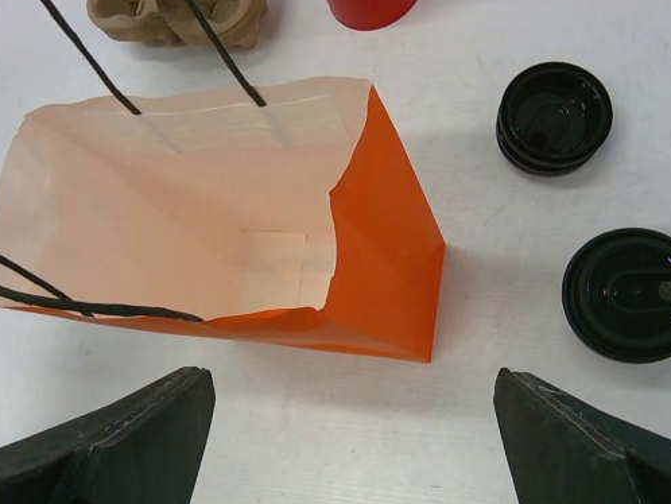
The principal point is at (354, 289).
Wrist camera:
Describe the lid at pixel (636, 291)'s position with the gripper's fingertips as the reference point: three values x, y, z in centimetres, camera axes x right, y down, z forward.
(18.0, -1.7, 18.2)
